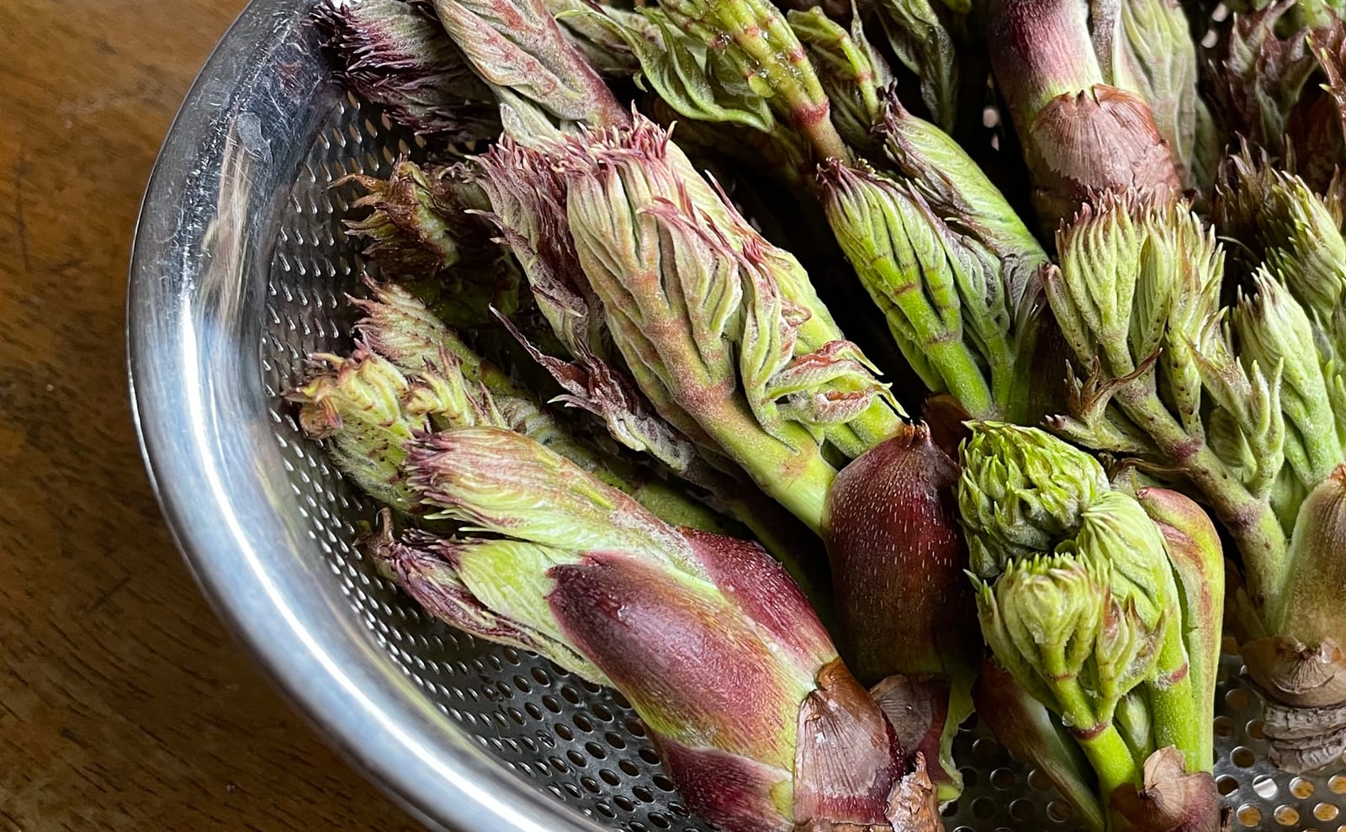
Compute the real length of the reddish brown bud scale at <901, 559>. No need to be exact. 38 mm.
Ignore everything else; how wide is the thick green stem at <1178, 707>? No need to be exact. 7 mm.
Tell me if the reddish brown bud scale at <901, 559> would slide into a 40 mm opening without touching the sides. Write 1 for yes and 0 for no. 1
